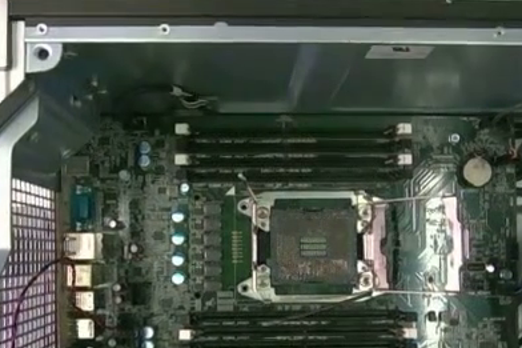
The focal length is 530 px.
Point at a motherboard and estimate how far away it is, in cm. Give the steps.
Location: (278, 243)
Opposite edges: (67, 300), (508, 306)
Span in the image = √((508 - 67)² + (306 - 300)²) = 441 px
True span ≈ 30.0 cm
Depth = focal length · true span / span in the image = 530 · 30.0 / 441 = 36.1 cm
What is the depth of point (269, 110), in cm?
36.3
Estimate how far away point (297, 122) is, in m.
0.365
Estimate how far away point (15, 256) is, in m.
0.263
